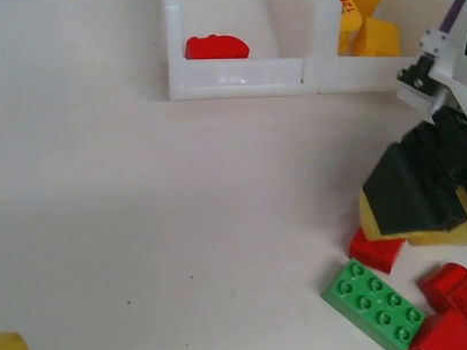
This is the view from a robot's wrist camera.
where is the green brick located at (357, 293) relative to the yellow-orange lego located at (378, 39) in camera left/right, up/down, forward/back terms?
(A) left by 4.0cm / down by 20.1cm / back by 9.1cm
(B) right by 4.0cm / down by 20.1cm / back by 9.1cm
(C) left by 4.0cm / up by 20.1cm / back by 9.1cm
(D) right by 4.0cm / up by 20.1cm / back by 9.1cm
A

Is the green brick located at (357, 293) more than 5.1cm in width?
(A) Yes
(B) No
B

